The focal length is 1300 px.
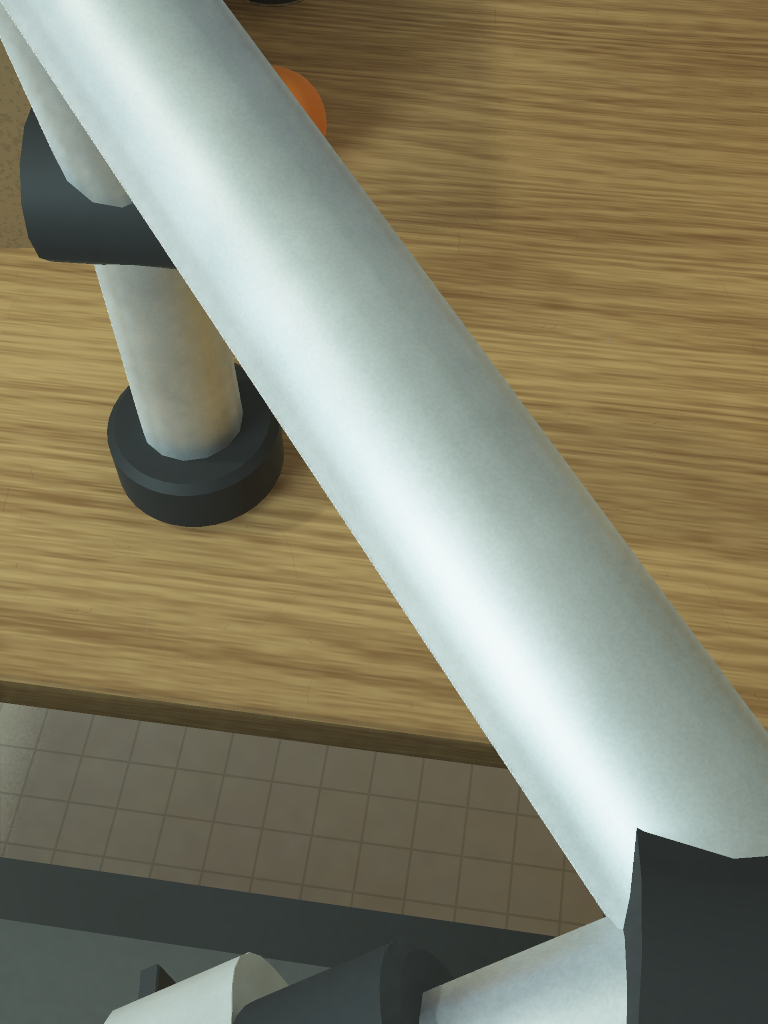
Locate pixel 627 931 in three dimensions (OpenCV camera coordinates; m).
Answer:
(0.046, 0.080, 0.249)

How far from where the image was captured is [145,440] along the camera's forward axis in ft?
2.02

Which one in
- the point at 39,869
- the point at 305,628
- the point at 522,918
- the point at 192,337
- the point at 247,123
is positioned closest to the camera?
the point at 247,123

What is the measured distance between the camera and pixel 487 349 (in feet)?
2.25

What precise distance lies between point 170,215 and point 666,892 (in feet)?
0.61

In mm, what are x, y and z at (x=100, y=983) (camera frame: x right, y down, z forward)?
(-107, 178, 493)

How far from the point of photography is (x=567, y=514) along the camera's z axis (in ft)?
0.88

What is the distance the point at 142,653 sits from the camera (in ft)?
1.95

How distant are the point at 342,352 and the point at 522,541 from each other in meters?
0.06

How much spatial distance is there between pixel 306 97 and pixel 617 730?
549mm

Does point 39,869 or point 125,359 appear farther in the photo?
point 125,359

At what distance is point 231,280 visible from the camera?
296 mm

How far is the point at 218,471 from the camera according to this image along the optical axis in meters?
0.60

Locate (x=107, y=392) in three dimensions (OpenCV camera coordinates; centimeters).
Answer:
(-14.3, -6.2, 67.5)

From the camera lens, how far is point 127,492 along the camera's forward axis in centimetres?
63.0

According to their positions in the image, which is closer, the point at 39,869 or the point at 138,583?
the point at 39,869

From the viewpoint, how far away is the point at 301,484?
0.64 metres

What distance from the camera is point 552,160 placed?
0.76 m

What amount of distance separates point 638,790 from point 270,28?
2.292 ft

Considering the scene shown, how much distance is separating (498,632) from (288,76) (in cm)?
53.7

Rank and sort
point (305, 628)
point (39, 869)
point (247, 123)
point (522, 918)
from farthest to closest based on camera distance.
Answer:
point (522, 918) > point (305, 628) > point (39, 869) > point (247, 123)

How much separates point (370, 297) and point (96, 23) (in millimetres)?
103
